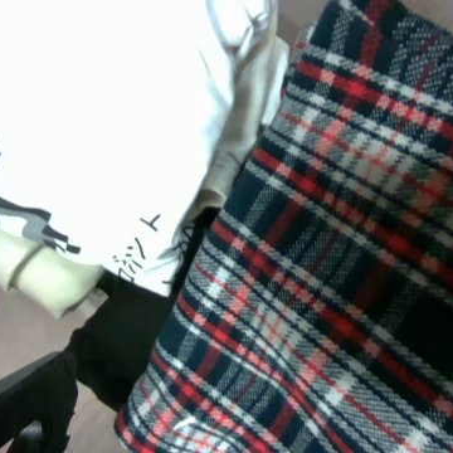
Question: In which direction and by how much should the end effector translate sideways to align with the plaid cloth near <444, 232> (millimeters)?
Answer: 52 millimeters to the right, roughly.

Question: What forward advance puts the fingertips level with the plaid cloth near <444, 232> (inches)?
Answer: About 1.6 inches along the axis.

